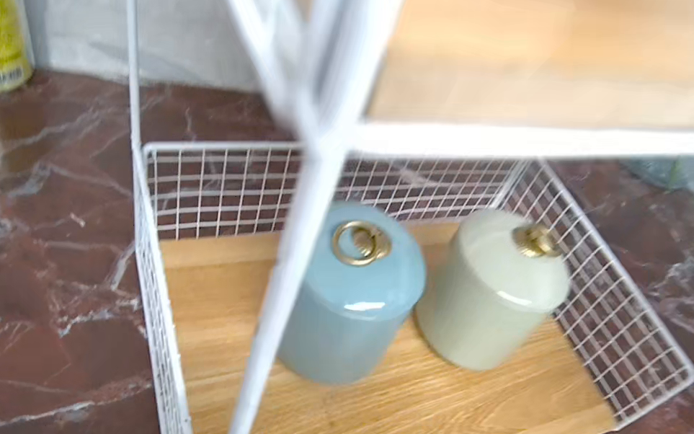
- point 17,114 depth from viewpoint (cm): 37.4
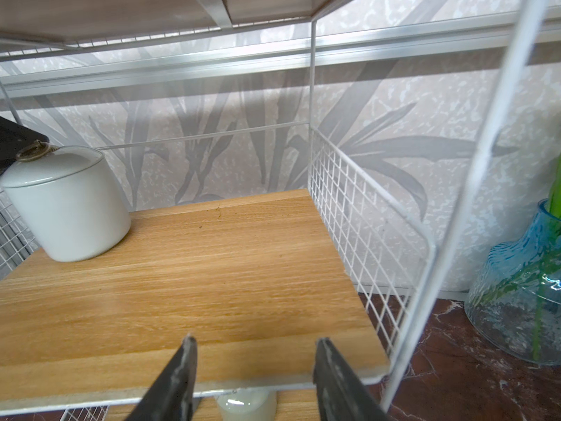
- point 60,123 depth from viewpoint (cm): 40.3
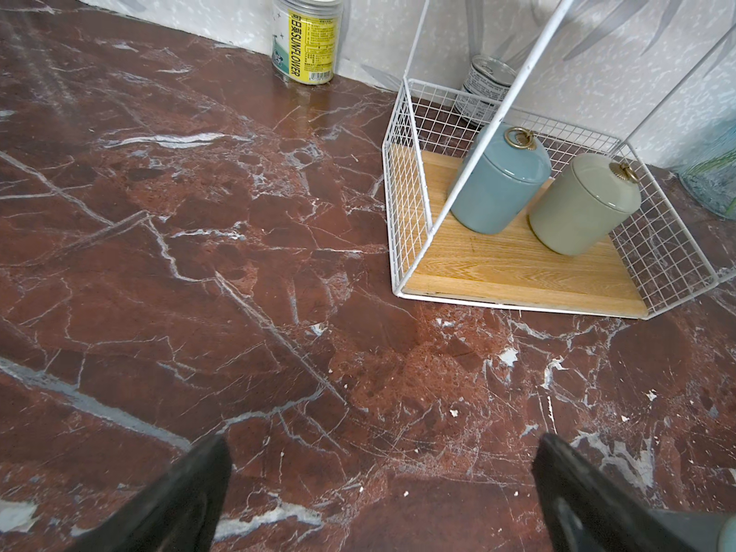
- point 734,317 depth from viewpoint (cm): 38.7
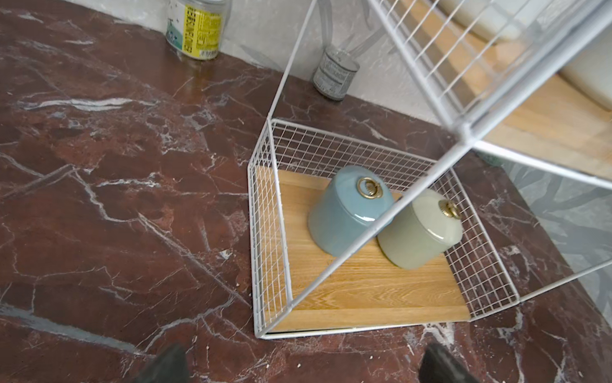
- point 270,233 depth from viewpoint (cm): 30.5
